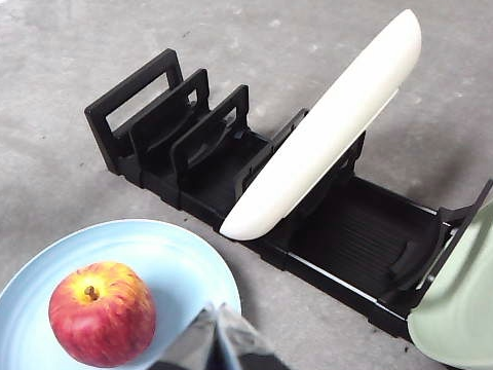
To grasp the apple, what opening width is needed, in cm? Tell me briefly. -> The apple: about 7.0 cm.
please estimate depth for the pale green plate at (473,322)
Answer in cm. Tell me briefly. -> 30.3 cm, roughly.
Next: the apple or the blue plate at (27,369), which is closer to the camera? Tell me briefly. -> Looks like the apple.
